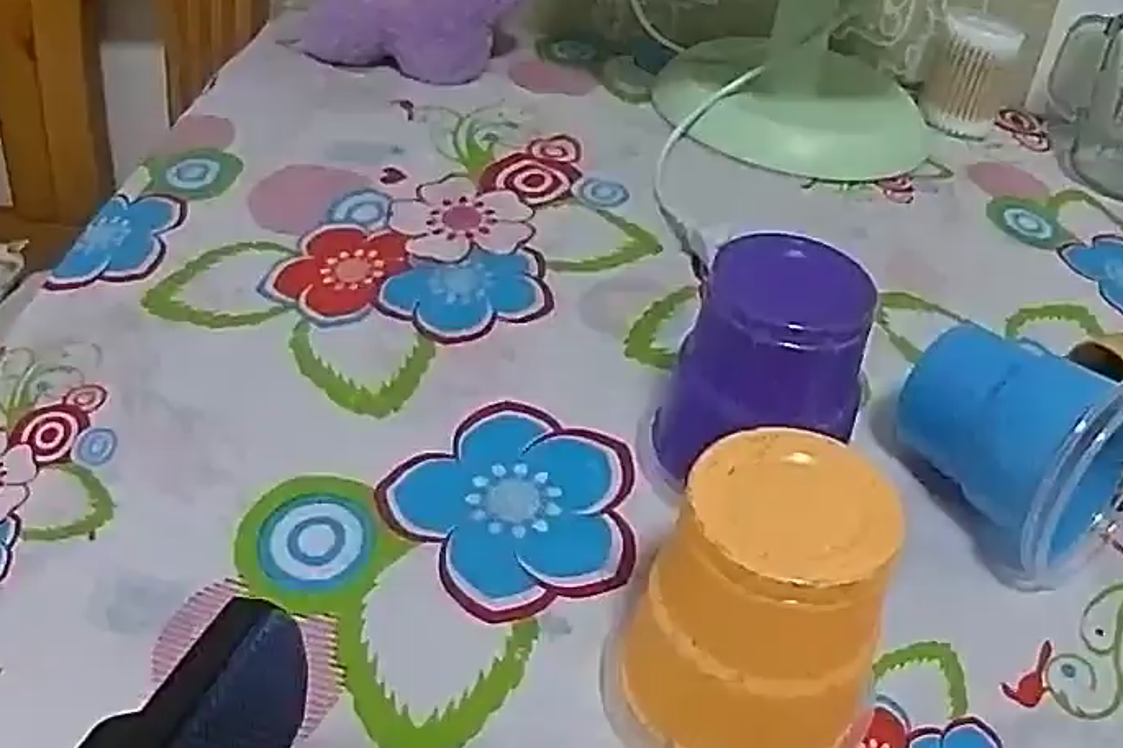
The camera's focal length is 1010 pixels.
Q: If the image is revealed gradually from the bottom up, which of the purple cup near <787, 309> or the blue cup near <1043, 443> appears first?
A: the blue cup
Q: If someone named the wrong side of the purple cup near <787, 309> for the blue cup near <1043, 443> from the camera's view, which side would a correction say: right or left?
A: right
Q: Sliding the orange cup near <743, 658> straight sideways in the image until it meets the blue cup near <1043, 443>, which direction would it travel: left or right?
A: right
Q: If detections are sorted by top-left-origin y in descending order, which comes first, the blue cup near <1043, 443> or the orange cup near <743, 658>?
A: the orange cup
